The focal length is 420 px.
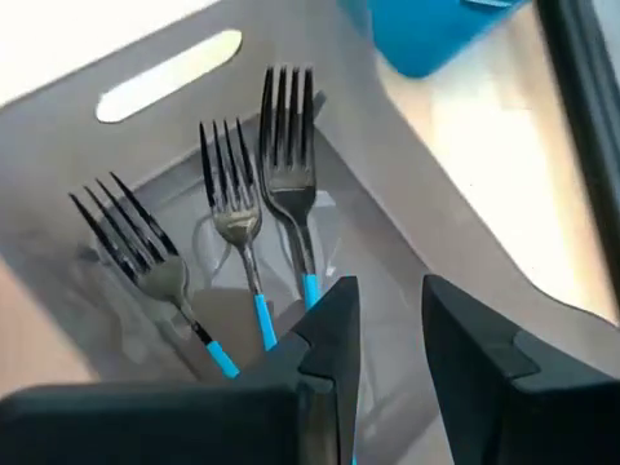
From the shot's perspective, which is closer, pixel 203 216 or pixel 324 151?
pixel 203 216

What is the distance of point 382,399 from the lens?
20.1 centimetres

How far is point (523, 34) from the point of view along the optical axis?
27.3 centimetres

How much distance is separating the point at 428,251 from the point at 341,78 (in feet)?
0.354

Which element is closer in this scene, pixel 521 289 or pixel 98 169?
pixel 98 169

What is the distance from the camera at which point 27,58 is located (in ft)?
0.653

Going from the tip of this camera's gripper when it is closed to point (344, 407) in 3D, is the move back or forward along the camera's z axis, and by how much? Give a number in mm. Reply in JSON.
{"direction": "back", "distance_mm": 30}

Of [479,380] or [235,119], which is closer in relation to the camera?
[479,380]

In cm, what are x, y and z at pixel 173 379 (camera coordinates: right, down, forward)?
(-5.8, 6.3, 18.4)

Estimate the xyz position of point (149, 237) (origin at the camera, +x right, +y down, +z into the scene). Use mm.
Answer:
(-71, 2, 191)

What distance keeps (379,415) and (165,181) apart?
150 mm

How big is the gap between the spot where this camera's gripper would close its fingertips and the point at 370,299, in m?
0.104

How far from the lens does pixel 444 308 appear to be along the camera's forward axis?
0.084 m

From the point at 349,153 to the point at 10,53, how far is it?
6.38 inches

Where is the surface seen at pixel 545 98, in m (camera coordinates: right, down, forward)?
(0.157, -0.089, 0.266)

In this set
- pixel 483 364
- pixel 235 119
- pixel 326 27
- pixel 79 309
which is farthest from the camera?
pixel 326 27

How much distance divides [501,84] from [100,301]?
258 millimetres

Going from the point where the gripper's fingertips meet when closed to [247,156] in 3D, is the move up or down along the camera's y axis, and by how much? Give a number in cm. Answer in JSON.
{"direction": "up", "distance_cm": 5.3}

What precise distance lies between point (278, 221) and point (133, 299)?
0.235 ft

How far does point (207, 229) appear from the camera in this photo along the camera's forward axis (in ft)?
0.653

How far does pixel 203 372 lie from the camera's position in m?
0.187

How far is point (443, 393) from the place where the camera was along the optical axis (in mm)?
86

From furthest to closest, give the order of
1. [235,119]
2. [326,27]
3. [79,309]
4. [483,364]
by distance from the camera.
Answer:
1. [326,27]
2. [235,119]
3. [79,309]
4. [483,364]

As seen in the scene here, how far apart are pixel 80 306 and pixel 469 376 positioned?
0.545ft

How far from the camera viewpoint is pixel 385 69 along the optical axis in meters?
0.242

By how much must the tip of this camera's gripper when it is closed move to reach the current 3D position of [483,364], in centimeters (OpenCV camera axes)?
(0.9, 0.4, -4.1)

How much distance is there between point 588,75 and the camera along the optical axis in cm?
25.8
